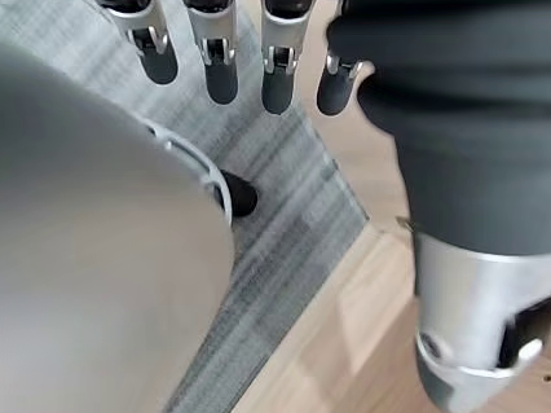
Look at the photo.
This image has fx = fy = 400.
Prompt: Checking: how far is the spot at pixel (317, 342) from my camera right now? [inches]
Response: 25.0

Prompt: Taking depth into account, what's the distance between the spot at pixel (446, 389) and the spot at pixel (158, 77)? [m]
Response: 0.149

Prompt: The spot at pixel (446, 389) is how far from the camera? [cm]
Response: 7.8

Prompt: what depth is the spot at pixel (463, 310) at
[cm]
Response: 6.4

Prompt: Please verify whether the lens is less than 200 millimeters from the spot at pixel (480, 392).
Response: Yep.

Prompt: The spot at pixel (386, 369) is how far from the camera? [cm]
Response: 66.6

